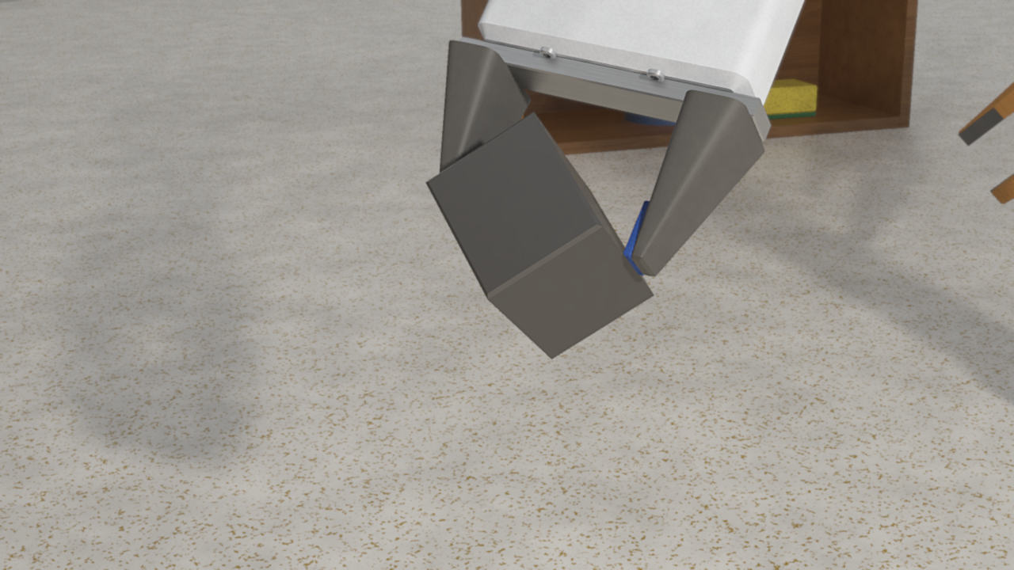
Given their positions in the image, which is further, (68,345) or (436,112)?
(436,112)

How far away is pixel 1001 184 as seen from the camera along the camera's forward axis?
889 millimetres

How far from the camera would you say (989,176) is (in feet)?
4.690

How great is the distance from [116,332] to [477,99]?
67.0cm

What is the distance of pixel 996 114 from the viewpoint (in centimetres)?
96.9

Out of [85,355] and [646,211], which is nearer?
[646,211]

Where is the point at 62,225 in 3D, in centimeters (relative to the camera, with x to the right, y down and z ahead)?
(-43.0, -5.8, 129.9)

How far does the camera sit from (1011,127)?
5.586 feet

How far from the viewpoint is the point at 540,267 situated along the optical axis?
34.3cm

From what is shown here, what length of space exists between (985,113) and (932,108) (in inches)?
36.19

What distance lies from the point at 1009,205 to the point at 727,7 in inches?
40.77

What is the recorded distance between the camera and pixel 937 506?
27.25 inches

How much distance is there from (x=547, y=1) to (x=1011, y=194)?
598 millimetres

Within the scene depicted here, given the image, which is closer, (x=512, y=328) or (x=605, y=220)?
(x=605, y=220)

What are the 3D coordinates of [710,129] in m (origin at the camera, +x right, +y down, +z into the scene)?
(0.053, -0.041, 0.350)

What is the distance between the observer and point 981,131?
0.976m

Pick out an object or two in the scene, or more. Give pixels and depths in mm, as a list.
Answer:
- block [537,238]: 344 mm

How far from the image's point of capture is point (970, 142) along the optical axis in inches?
38.61
